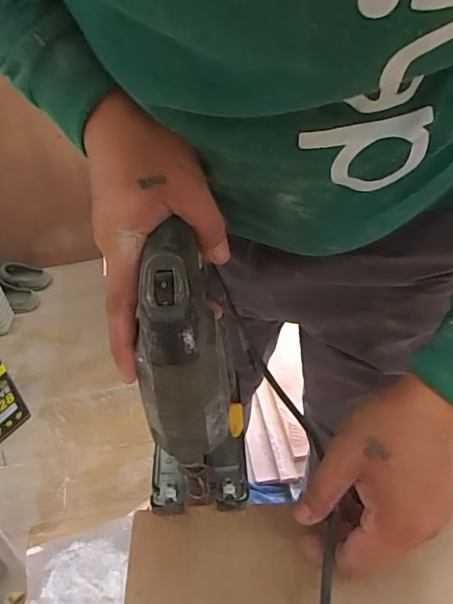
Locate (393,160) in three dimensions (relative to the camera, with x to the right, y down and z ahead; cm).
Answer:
(9.1, -7.6, 28.4)

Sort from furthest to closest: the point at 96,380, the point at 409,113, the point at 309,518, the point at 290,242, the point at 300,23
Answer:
the point at 96,380 > the point at 290,242 > the point at 309,518 > the point at 409,113 > the point at 300,23

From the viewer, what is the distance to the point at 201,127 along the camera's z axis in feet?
0.944

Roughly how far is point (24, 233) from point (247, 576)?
5.397 ft

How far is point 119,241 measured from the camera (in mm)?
307

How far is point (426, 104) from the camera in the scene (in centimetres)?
26.5

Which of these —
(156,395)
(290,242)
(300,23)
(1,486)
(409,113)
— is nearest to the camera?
(300,23)

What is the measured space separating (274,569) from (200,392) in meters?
0.146

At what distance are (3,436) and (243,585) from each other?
115.3 cm

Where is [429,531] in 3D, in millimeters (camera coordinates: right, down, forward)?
(125, 142, 301)

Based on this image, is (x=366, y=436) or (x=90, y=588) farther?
(x=90, y=588)

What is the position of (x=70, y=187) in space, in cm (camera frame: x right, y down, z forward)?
(-53.3, -38.5, 171.5)

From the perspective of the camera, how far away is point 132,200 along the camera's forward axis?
11.99 inches

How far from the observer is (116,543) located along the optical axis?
827mm

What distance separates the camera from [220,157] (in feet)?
1.007

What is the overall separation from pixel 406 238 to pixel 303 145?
183 mm

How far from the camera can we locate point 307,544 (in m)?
0.336

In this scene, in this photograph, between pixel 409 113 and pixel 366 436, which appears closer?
pixel 409 113

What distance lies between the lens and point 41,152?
5.550 ft

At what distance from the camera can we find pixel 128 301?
0.307 meters

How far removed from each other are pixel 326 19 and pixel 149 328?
16.8 centimetres

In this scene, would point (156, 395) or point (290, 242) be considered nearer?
point (156, 395)

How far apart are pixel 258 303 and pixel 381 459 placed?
0.258 metres
